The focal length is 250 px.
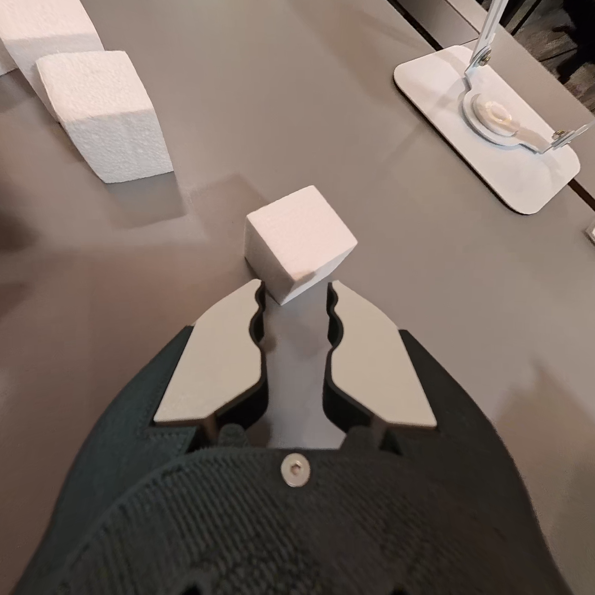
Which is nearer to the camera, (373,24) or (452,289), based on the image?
(452,289)

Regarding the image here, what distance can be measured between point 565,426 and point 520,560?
246 mm

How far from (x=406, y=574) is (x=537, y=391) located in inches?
9.77

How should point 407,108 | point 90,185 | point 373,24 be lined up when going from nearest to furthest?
point 90,185
point 407,108
point 373,24

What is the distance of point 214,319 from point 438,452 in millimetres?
81

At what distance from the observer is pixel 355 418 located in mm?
69

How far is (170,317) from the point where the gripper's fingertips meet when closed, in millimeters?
86

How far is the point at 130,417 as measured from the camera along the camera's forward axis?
0.208ft

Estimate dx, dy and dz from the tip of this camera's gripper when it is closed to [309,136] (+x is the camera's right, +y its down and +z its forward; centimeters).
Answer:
(1.1, -14.3, 8.7)

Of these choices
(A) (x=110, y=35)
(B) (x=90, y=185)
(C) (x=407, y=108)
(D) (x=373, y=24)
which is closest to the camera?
(B) (x=90, y=185)

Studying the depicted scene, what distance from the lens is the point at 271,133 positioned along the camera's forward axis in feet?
0.736

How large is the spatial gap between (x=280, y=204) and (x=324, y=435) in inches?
5.76

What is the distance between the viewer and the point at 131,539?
41mm

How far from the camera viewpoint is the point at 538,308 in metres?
0.232

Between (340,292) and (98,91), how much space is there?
176 millimetres

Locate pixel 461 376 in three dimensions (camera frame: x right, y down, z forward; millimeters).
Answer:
(128, 61, 195)

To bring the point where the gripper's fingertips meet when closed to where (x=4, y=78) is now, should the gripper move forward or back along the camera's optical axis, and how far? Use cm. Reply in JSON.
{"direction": "forward", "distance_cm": 3.8}

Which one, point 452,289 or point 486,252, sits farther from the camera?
point 486,252

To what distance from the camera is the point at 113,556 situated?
0.040m

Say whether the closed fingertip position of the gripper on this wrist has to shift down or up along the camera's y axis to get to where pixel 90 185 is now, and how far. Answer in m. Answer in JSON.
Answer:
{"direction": "up", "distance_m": 0.071}

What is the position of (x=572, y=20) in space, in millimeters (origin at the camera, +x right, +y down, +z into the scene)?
(1326, -1332, 1202)

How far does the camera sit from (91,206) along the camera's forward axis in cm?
17.1

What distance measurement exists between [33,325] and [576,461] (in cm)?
38.8

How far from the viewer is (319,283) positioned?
19.1 centimetres

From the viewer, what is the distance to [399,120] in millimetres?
268

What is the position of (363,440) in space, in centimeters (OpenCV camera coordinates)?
(1.6, 3.4, 5.9)

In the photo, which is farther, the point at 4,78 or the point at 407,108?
the point at 407,108
